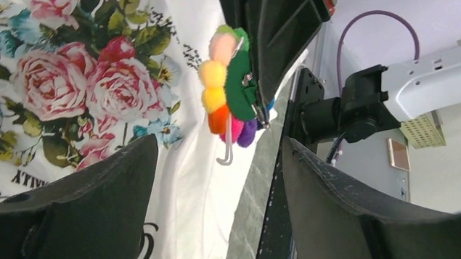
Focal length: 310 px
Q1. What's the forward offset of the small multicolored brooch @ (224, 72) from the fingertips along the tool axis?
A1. around 0.040 m

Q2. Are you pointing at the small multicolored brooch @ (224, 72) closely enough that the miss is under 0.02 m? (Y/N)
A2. Y

